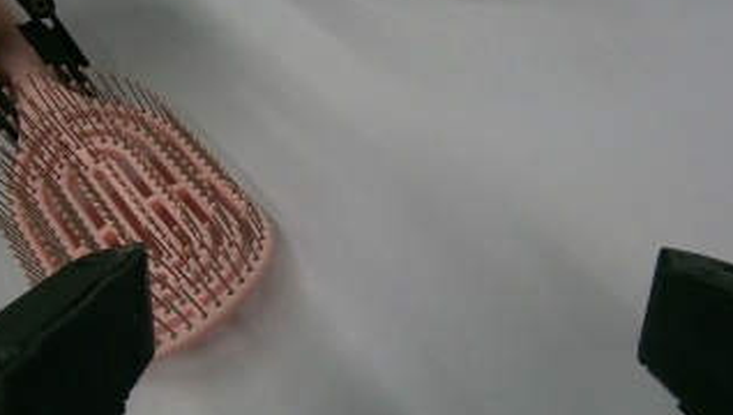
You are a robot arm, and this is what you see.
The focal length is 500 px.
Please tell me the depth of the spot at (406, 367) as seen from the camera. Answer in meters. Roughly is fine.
Somewhere near 0.15 meters.
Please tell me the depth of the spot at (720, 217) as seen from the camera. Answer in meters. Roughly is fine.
Somewhere near 0.17 meters.
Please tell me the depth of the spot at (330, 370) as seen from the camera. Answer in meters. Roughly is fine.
Somewhere near 0.15 meters.
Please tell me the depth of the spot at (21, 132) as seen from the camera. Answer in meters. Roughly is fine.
Somewhere near 0.18 meters.
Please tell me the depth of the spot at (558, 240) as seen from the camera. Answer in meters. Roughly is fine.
Somewhere near 0.17 meters.
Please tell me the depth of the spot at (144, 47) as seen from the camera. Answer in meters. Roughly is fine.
Somewhere near 0.24 meters.
